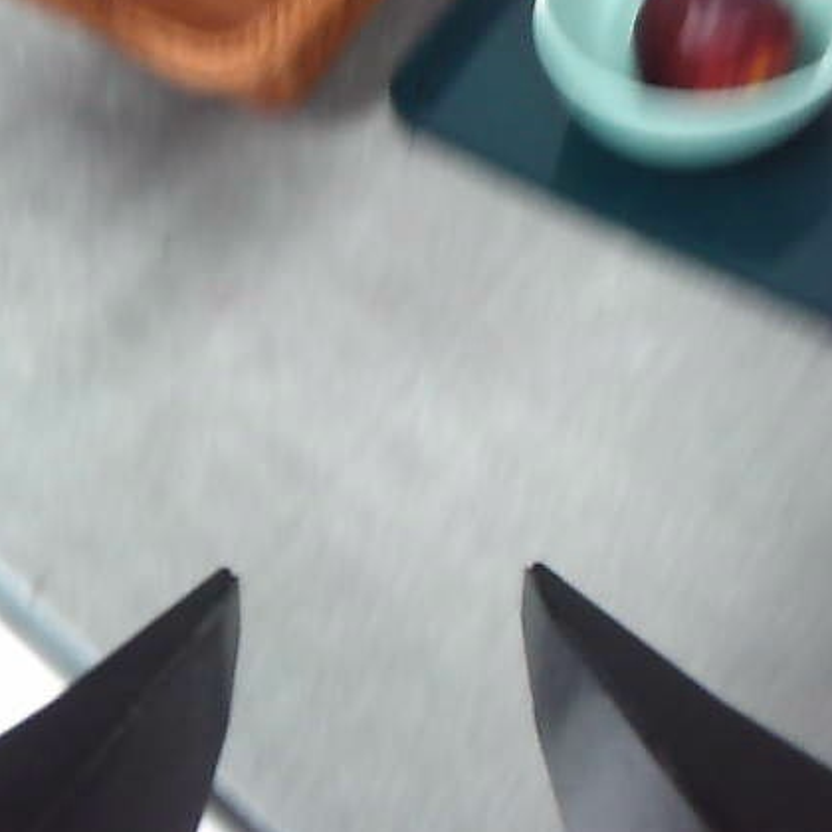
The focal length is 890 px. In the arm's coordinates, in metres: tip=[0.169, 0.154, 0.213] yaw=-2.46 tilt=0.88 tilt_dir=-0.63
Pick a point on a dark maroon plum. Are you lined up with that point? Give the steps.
Dark maroon plum: at (712, 24)
Spot straight below the gripper: (555, 734)
Error right in the picture ≈ 0.082 m
Error up in the picture ≈ 0.234 m
Picture right, in the arm's axes = (cos(yaw), sin(yaw)) = (cos(-2.46), sin(-2.46)) = (-0.777, -0.630)
Picture up, in the arm's axes = (-sin(yaw), cos(yaw)) = (0.630, -0.777)
Move = error right × picture right + error up × picture up = 0.082 × (-0.777, -0.630) + 0.234 × (0.630, -0.777) = (0.084, -0.233) m
Target = tip + move = (0.169, 0.154) + (0.084, -0.233) = (0.253, -0.079) m
Distance to move = √(0.084² + (-0.233)²) = 0.248 m
Lined up (within 0.02 m)? 0.248 ≥ 0.02, so no
